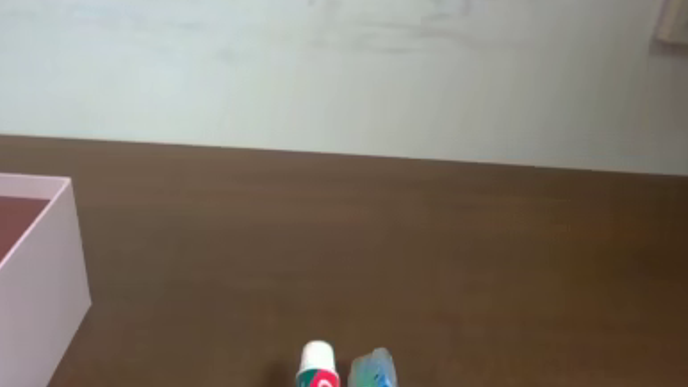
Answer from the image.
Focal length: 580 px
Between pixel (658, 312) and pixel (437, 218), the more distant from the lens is pixel (437, 218).
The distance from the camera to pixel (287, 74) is 23.2 inches.
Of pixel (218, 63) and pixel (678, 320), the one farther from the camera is pixel (218, 63).
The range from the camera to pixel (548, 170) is 25.3 inches.
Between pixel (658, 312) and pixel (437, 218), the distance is 7.2 inches.
